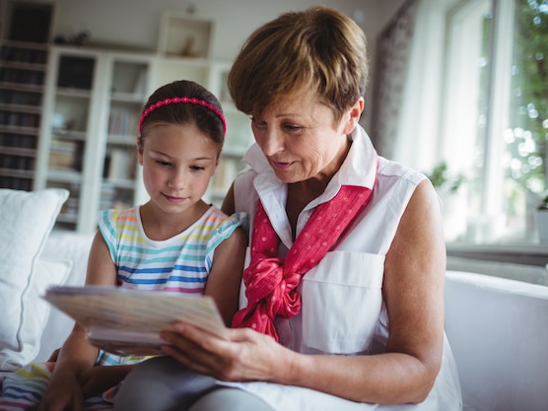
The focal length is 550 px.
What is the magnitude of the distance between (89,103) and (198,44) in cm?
126

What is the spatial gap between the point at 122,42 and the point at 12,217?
15.0 feet

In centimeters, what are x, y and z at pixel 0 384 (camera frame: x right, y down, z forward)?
(-55, 36, 110)

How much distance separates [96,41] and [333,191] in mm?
5128

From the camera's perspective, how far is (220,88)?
5404 mm

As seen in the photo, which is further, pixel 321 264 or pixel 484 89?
pixel 484 89

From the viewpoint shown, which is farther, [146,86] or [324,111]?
[146,86]

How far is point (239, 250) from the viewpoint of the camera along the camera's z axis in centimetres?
123

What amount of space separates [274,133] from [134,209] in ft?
1.42

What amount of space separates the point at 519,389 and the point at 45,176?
504 cm

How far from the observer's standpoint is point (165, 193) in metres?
1.19

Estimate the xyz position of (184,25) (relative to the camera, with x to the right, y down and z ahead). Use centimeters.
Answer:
(-91, -184, 560)

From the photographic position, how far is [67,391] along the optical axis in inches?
38.2

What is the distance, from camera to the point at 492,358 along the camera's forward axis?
1.18m

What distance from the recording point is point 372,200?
1.12 m

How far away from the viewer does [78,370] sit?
106 centimetres

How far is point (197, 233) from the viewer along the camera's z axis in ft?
4.05

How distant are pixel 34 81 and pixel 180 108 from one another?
4731 millimetres

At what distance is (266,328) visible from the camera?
3.42ft

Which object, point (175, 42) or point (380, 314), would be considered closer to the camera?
point (380, 314)

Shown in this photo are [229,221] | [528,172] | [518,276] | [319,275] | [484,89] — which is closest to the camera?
[319,275]

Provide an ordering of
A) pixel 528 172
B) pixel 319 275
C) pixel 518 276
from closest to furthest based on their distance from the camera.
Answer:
pixel 319 275 < pixel 518 276 < pixel 528 172

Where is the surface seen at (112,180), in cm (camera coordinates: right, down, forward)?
(-157, -24, 532)
